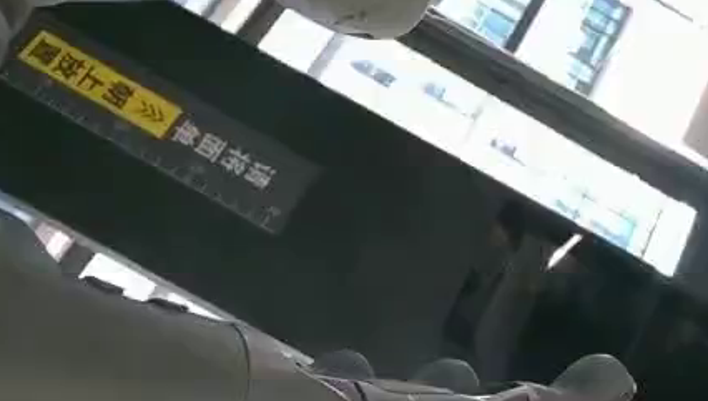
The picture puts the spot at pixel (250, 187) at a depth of 0.426 metres.
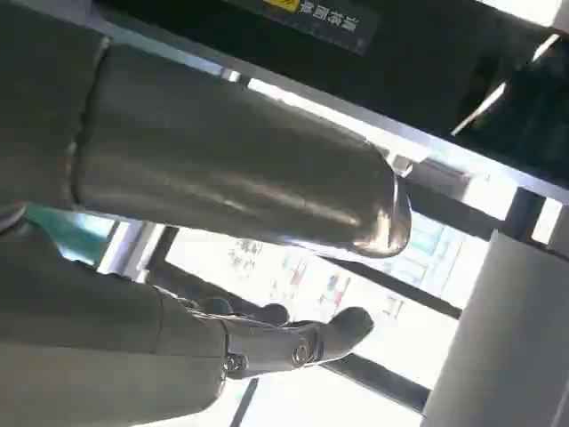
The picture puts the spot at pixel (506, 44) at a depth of 0.383 metres.
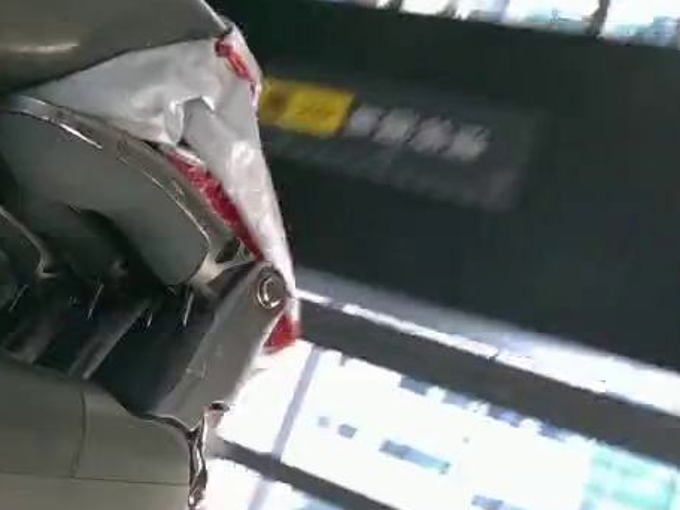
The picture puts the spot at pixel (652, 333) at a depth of 0.255 metres.
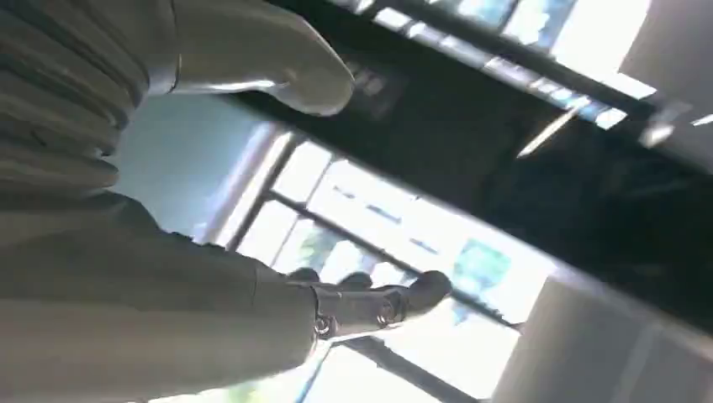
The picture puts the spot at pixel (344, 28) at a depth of 0.371 metres.
